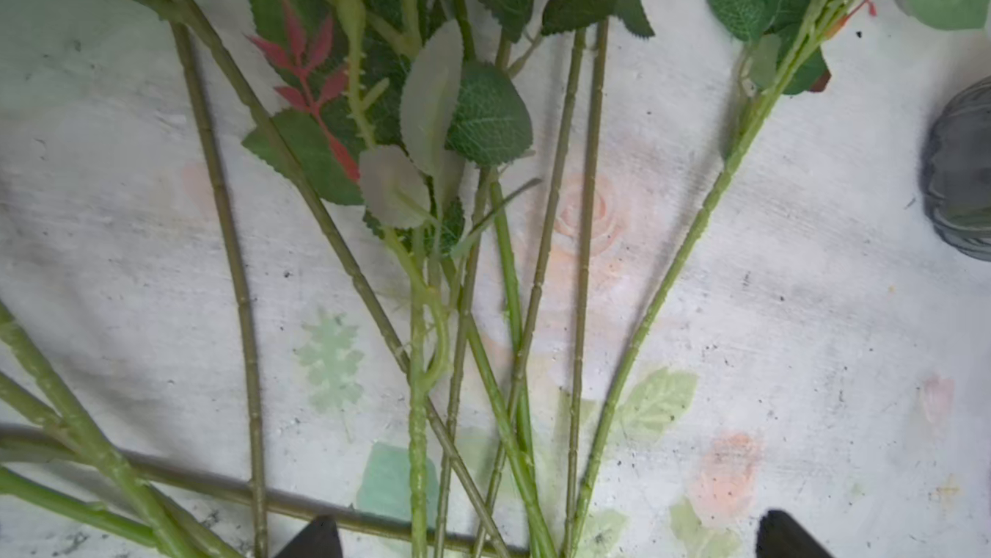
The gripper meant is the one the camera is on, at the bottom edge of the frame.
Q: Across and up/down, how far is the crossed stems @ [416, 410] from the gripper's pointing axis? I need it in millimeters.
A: Left by 47 mm / down by 27 mm
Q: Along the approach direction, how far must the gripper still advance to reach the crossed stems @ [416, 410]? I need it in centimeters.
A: 6.5 cm
